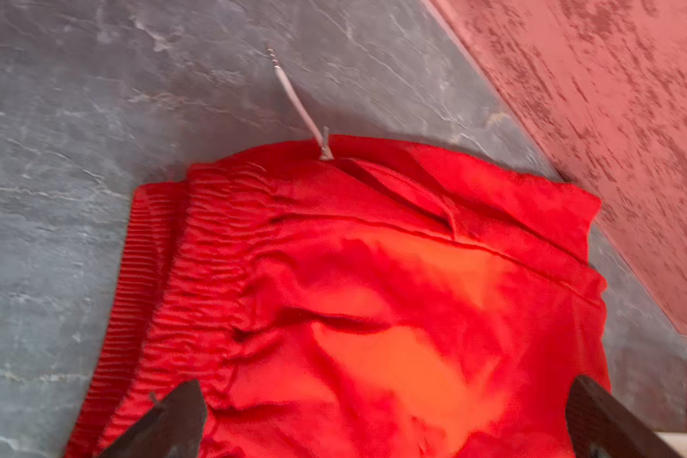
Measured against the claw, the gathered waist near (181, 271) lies left.
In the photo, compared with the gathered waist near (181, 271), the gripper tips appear lower.
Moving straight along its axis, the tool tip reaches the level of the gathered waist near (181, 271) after 74 mm.
